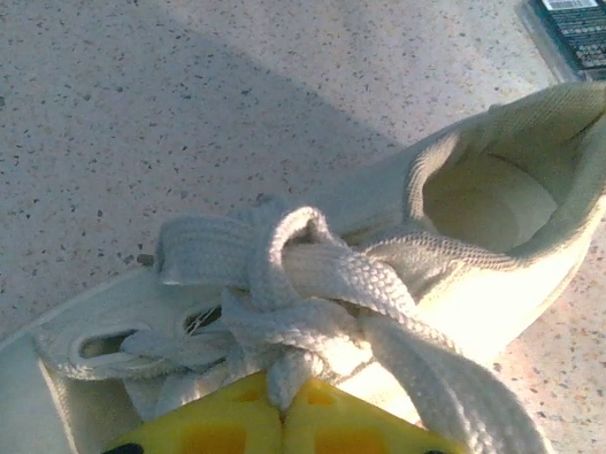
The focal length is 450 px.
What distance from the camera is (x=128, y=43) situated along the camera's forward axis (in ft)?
0.84

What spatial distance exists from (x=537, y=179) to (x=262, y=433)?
136mm

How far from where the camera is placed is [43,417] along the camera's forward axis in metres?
0.11

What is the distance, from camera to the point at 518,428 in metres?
0.07

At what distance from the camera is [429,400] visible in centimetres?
7.3

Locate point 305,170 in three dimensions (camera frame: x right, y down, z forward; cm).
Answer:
(0.1, -2.8, 22.4)

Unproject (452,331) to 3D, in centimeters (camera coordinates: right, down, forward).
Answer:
(3.8, 2.7, 11.7)

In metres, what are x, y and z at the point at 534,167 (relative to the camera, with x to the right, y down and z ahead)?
(0.079, -0.020, 0.158)

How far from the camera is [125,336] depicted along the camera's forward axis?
12.6cm

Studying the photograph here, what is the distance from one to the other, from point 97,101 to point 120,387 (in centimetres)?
16.9

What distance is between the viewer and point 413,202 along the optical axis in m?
0.12

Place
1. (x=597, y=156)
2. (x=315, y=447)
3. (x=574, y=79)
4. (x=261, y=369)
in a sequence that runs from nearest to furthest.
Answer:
(x=315, y=447) < (x=261, y=369) < (x=597, y=156) < (x=574, y=79)

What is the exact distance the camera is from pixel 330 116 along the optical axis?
24.3 centimetres

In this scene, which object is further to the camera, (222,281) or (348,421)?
(222,281)

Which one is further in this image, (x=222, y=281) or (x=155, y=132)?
(x=155, y=132)

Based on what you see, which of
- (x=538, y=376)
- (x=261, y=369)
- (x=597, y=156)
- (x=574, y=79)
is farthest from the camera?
(x=574, y=79)

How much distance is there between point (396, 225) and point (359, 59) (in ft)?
0.59

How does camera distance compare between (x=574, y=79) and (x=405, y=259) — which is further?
(x=574, y=79)

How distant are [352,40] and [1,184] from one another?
208 mm

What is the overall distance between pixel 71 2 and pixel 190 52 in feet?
0.28

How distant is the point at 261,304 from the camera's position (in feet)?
0.29

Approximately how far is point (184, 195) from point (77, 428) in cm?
11.8

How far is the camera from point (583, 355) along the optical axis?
0.630 feet
